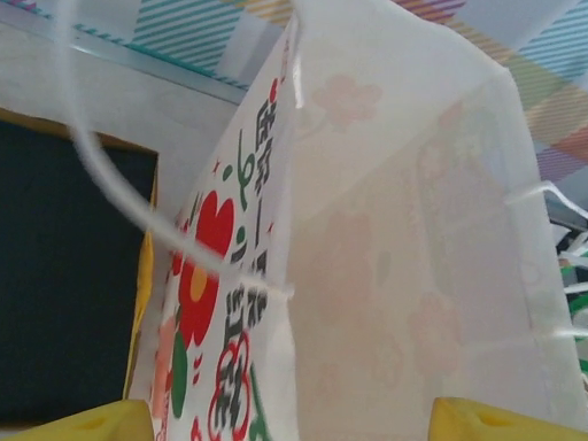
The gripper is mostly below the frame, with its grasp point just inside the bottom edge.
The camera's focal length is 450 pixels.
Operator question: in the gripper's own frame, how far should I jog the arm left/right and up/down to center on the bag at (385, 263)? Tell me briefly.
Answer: It's 63mm right and 62mm down in the gripper's frame.
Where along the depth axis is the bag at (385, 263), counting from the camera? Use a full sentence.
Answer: By my estimate, the bag at (385, 263) is 291mm from the camera.
